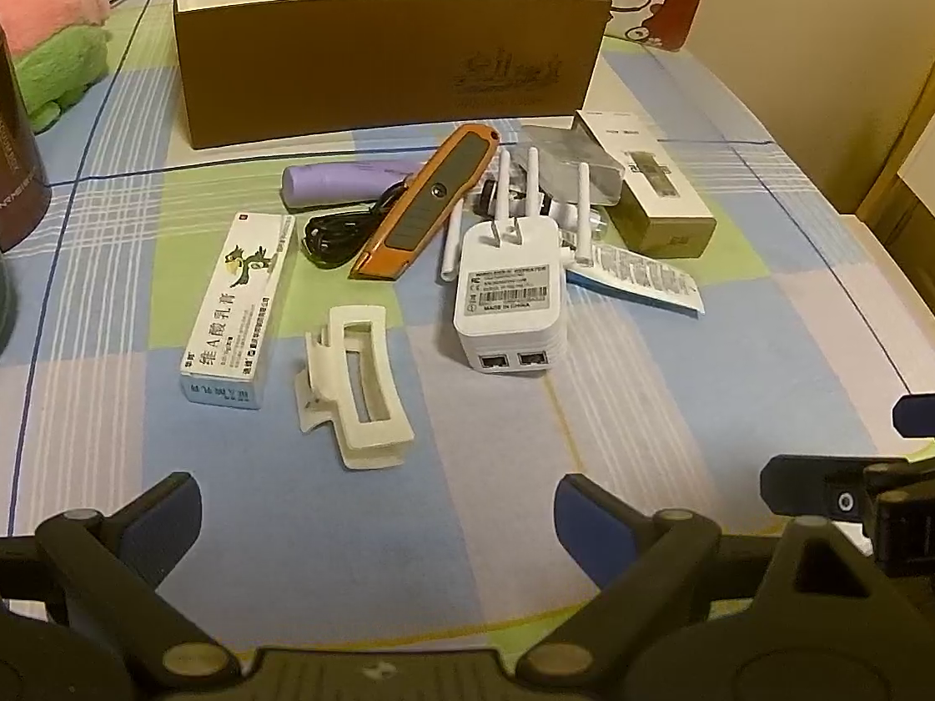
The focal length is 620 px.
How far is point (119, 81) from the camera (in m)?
0.514
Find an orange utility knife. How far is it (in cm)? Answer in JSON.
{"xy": [453, 170], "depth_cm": 39.3}
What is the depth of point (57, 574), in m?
0.076
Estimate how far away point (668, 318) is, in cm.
37.5
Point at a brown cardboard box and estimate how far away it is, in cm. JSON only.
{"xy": [364, 20], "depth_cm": 39.5}
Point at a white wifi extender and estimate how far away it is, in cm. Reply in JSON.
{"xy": [513, 260], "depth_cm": 33.6}
